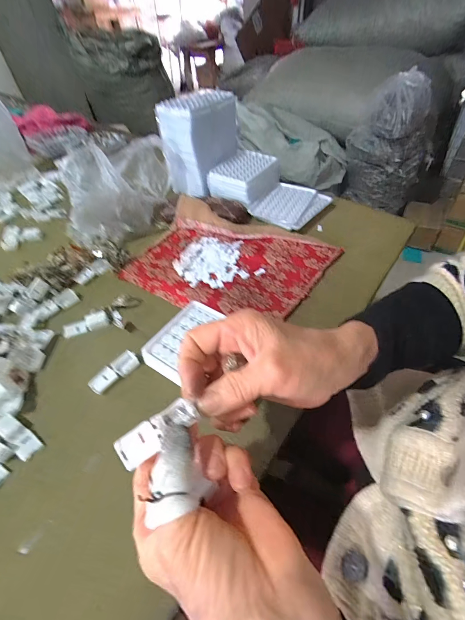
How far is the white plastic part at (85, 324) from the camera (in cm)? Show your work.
Endpoints: (61, 333), (108, 316)
Physical size ≈ 6.7 cm
Size in the image = sqrt((108 - 61)^2 + (333 - 316)^2) = 50 px
Focal length ≈ 290 px
Depth = focal length * physical size / size in the image = 290 * 6.7 / 50 = 38.9 cm
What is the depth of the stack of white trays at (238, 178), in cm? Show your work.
Endpoints: (206, 178), (279, 178)
Physical size ≈ 14.7 cm
Size in the image = 279 - 206 = 73 px
Depth = focal length * physical size / size in the image = 290 * 14.7 / 73 = 58.4 cm
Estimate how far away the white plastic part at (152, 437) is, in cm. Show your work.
Endpoints: (119, 459), (194, 403)
Physical size ≈ 6.1 cm
Size in the image = sqrt((194 - 119)^2 + (459 - 403)^2) = 94 px
Depth = focal length * physical size / size in the image = 290 * 6.1 / 94 = 18.8 cm
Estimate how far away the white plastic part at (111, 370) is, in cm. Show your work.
Endpoints: (91, 390), (137, 355)
Physical size ≈ 6.8 cm
Size in the image = sqrt((137 - 91)^2 + (390 - 355)^2) = 58 px
Depth = focal length * physical size / size in the image = 290 * 6.8 / 58 = 34.0 cm
